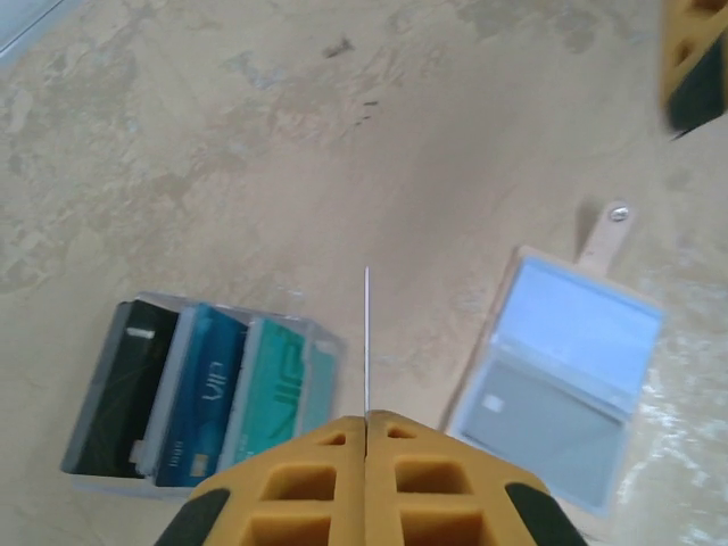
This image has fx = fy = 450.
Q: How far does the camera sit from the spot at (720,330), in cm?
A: 29.7 centimeters
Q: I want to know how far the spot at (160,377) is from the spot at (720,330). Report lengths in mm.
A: 358 millimeters
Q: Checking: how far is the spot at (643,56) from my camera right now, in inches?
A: 15.7 inches
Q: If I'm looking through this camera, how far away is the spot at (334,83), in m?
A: 0.395 meters
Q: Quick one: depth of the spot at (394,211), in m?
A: 0.341 meters
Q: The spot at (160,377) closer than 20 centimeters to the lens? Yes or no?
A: no
